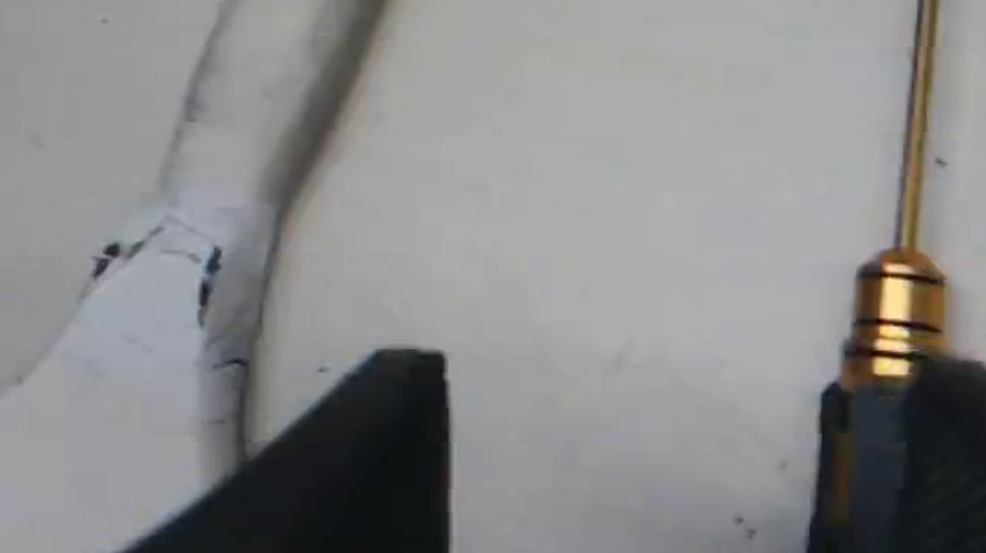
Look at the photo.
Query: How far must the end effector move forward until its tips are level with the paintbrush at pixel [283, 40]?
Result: 4.4 inches along the approach axis.
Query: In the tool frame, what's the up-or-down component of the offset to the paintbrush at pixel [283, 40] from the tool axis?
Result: Nudge it 0.3 inches up.
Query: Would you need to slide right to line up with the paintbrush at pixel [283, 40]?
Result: no
